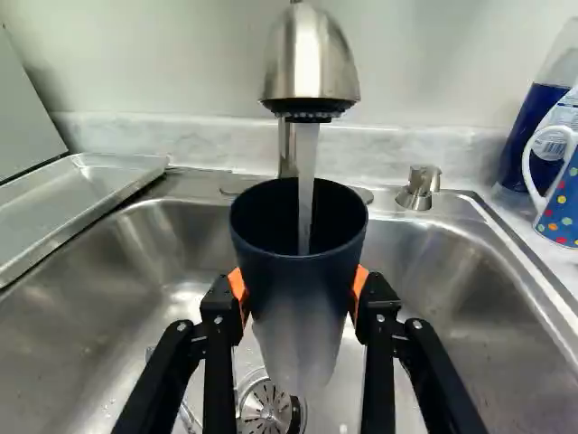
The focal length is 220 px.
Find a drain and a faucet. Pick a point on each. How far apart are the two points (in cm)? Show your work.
Drain: at (269, 410), depth ≈ 31.2 cm
Faucet: at (414, 196), depth ≈ 33.1 cm
Difference across the image ≈ 38.3 cm
Depth difference = 33.1 - 31.2 = 1.9 cm
Total distance = sqrt(difference across the image^2 + depth difference^2) = sqrt(38.3^2 + 1.9^2) = 38.3 cm
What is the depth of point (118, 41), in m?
0.358
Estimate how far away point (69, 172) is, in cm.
42.0
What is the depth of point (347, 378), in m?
0.337
